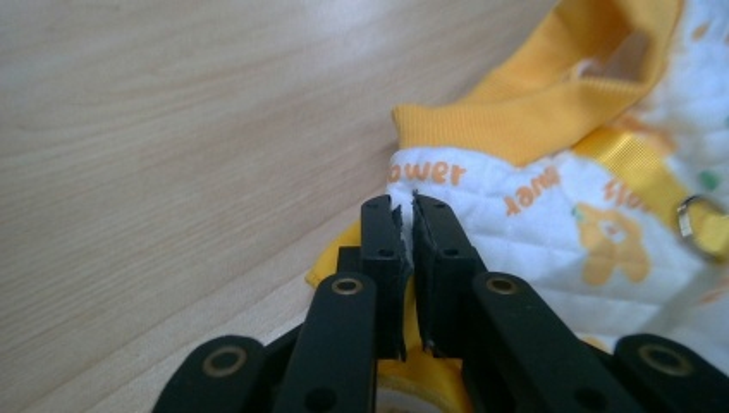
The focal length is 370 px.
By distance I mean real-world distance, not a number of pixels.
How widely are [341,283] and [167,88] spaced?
5.26 inches

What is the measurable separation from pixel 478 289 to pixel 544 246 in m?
0.04

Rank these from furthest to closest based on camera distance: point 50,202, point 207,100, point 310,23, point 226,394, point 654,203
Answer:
point 310,23 → point 207,100 → point 50,202 → point 654,203 → point 226,394

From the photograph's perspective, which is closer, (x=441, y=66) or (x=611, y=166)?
(x=611, y=166)

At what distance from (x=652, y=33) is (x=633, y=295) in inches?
3.14

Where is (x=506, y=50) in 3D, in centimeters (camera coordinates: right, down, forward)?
(6.7, -7.4, 17.5)

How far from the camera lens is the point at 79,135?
0.478 feet

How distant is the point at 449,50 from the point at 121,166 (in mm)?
148

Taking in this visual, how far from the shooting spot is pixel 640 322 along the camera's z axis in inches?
3.80

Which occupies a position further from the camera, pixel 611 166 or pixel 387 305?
pixel 611 166

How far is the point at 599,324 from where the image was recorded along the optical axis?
0.315 ft

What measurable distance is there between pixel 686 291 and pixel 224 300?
132 millimetres

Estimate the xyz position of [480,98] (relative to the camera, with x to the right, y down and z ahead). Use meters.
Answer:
(0.045, -0.042, 0.144)

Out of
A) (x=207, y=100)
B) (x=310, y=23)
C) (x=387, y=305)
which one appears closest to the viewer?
(x=387, y=305)

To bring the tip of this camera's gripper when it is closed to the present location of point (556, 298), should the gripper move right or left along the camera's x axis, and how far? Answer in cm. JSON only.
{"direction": "right", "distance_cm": 3.9}

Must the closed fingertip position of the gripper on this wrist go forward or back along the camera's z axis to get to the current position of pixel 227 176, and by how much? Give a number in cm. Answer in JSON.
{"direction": "forward", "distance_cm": 2.6}

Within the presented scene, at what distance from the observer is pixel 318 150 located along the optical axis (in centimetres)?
14.6

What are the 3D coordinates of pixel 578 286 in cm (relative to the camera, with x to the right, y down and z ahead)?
(5.4, 2.0, 9.4)

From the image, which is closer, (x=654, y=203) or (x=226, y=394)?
(x=226, y=394)

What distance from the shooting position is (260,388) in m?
0.06

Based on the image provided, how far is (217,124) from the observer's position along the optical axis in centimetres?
15.0

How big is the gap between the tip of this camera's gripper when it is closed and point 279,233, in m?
0.04

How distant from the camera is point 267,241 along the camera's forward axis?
129 millimetres

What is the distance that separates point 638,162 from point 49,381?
0.19 metres

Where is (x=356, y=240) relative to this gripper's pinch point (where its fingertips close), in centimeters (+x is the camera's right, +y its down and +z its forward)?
(-1.2, 0.2, -0.2)

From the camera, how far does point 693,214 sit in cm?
11.0

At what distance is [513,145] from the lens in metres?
0.11
